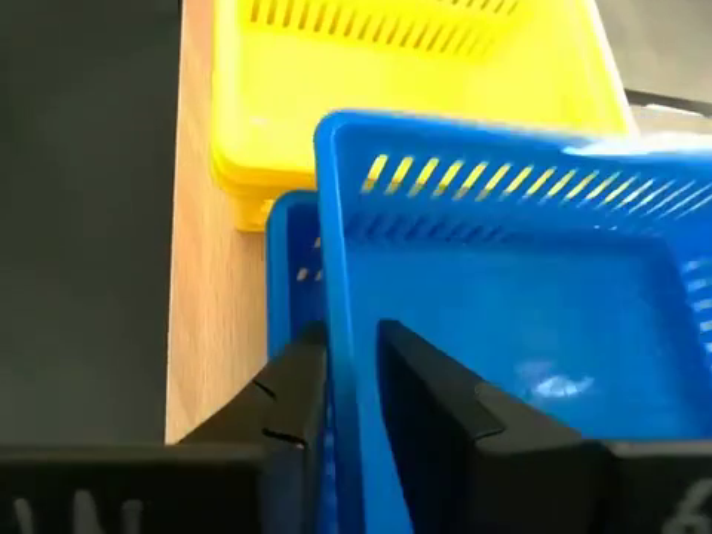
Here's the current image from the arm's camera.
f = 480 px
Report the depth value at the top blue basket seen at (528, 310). Close to 17.8 cm.
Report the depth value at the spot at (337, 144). Close to 12.1 cm.
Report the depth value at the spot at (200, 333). Close to 17.9 cm.
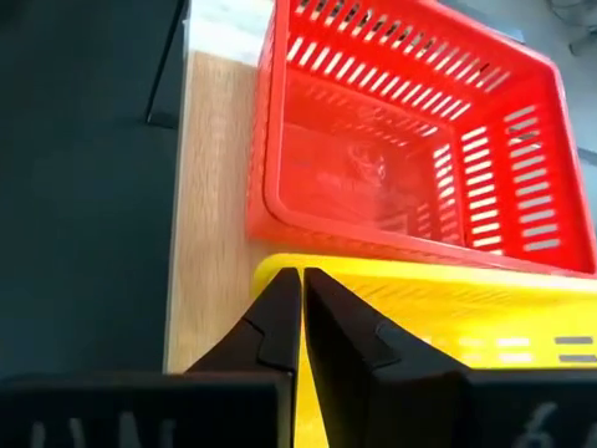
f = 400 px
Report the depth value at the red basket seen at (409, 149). Close to 23.3 cm.
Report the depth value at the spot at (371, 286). Close to 13.0 cm.
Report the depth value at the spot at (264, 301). Close to 8.4 cm.
